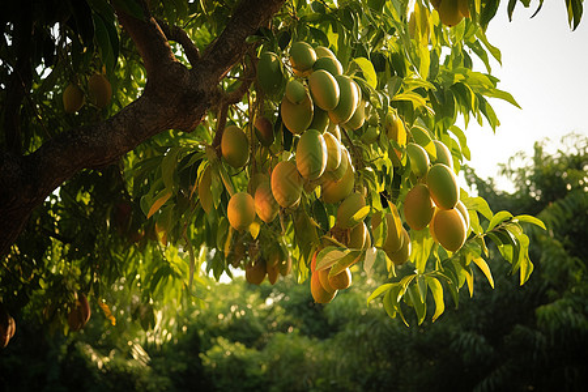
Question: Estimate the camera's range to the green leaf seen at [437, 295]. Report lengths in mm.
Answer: 2314mm.

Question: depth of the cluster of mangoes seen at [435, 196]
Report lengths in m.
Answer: 2.026m.

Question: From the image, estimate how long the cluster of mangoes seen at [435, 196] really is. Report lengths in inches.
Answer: 10.8in.

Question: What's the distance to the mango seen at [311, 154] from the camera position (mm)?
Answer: 1919mm.

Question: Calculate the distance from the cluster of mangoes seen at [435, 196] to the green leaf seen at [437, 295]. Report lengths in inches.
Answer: 14.9in.

